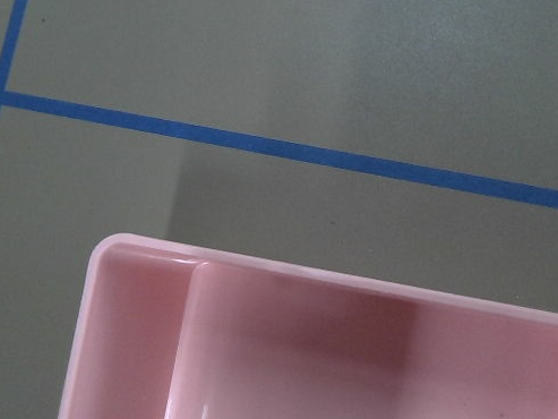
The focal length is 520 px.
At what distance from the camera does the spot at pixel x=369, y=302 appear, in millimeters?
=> 301 millimeters
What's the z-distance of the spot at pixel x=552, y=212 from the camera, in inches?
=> 11.4 inches
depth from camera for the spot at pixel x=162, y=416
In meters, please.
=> 0.312 meters
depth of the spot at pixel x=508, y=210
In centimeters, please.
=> 29.5 centimeters
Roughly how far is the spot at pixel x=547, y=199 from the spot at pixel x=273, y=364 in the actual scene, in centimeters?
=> 18.3 centimeters
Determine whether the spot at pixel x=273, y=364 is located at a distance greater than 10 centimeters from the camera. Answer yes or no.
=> yes
